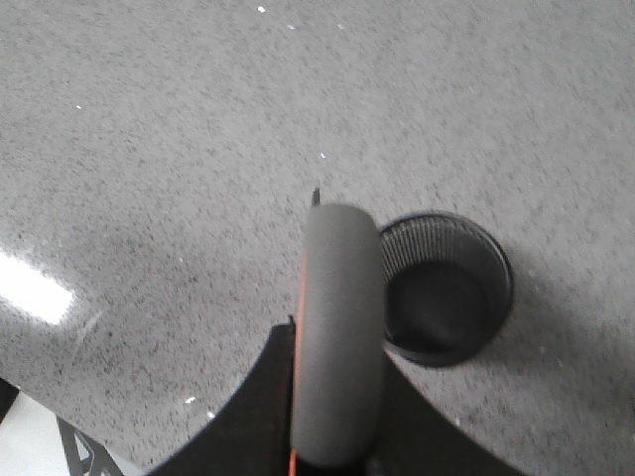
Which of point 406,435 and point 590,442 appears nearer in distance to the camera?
point 406,435

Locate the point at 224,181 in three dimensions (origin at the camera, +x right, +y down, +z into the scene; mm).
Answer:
(-91, -43, 457)

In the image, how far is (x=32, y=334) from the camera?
0.447m

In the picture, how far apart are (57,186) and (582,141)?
1.619 ft

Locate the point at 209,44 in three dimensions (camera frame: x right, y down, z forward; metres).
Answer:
(-0.120, -0.198, 0.527)

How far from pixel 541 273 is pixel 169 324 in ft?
0.989

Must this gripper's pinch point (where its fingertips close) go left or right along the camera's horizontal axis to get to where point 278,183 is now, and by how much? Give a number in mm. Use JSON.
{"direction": "left", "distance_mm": 40}

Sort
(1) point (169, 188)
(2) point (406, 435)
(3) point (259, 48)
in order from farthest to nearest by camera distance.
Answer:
(3) point (259, 48) → (1) point (169, 188) → (2) point (406, 435)

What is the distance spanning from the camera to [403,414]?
2.95 inches

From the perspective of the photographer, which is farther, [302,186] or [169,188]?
[169,188]

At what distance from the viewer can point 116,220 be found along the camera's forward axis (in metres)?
0.470

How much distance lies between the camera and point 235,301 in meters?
0.410

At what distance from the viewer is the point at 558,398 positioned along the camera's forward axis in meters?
0.327

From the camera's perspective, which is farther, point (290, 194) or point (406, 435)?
point (290, 194)

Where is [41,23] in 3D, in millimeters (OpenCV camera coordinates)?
(-350, -255, 611)

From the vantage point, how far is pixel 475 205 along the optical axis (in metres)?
0.390

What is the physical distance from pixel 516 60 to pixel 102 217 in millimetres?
410

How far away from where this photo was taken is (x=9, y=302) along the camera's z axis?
466mm

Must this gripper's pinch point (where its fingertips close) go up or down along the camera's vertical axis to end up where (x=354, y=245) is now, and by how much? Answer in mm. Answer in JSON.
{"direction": "up", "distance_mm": 29}

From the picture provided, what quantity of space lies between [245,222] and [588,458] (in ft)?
1.012

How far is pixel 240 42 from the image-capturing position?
517mm

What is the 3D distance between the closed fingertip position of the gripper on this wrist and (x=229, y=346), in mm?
296

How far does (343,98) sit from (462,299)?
0.717ft

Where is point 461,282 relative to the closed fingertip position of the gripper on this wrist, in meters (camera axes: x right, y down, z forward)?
(0.104, 0.009, 0.245)

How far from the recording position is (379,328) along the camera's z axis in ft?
0.218

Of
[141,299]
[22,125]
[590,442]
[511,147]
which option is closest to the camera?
[590,442]

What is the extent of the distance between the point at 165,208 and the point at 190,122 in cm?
9.5
